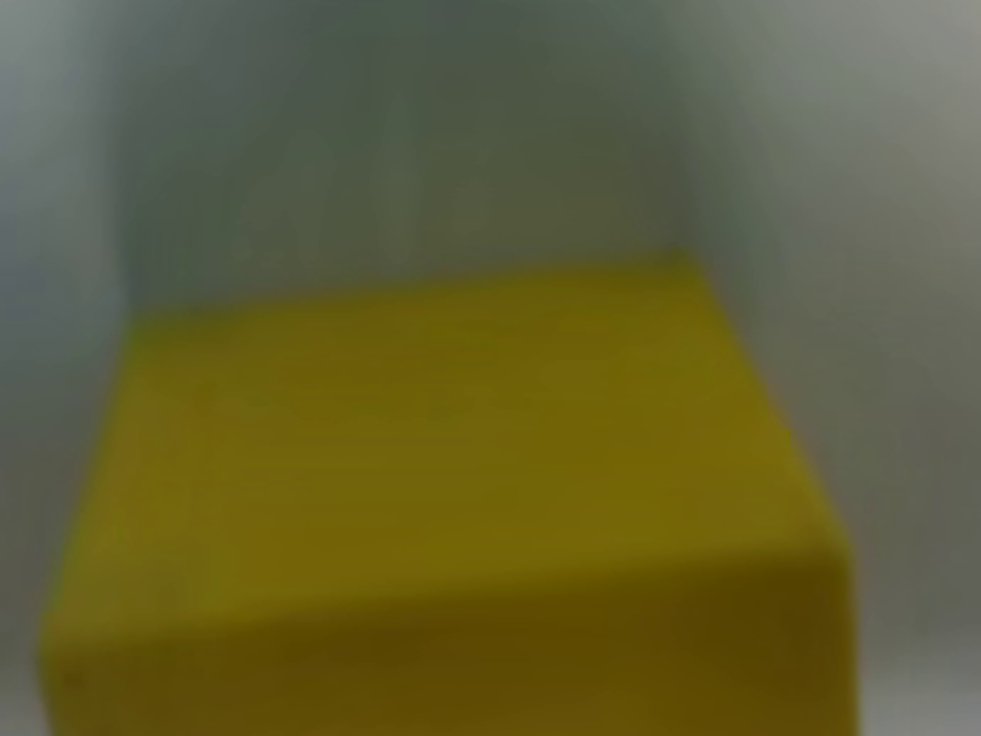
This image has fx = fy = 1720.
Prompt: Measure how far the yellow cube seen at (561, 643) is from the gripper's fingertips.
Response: Around 32 millimetres, I'd say.

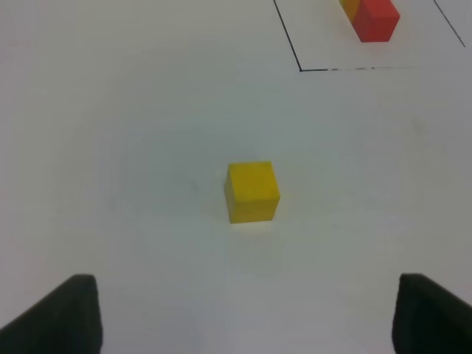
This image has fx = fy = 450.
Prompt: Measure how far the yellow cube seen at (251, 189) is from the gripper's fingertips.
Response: Around 253 millimetres, I'd say.

